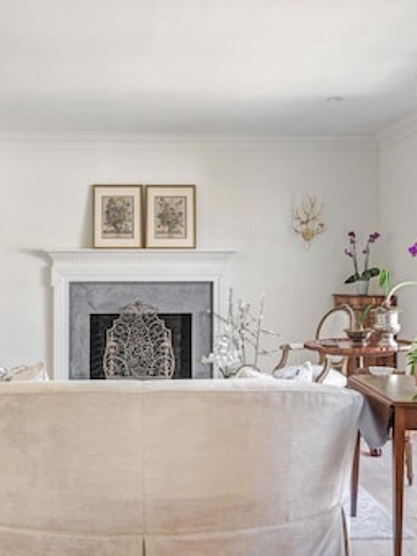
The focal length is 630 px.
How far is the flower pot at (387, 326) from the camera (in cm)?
414.8
